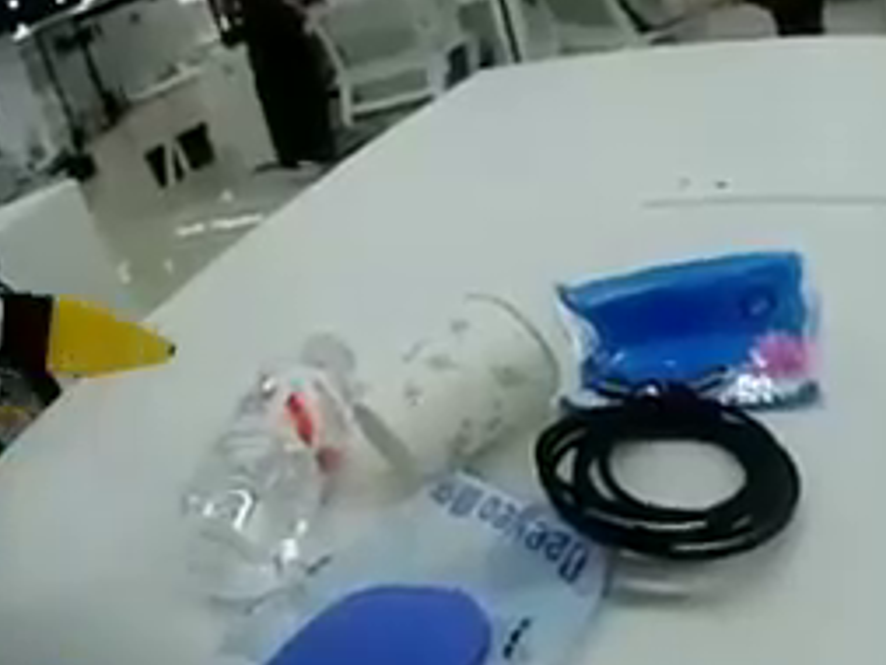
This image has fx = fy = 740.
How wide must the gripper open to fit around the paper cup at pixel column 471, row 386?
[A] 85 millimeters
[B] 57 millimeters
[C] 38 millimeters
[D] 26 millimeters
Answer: B
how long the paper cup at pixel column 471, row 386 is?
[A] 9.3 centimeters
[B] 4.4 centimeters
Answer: A
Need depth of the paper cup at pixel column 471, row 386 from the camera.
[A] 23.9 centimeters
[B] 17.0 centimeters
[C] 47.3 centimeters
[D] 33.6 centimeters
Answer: D
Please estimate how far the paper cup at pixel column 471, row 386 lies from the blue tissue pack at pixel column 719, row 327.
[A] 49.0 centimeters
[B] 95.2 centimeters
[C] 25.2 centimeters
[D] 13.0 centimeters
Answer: D
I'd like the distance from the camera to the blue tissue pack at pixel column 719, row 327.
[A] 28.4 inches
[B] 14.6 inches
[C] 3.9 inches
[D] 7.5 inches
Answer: B
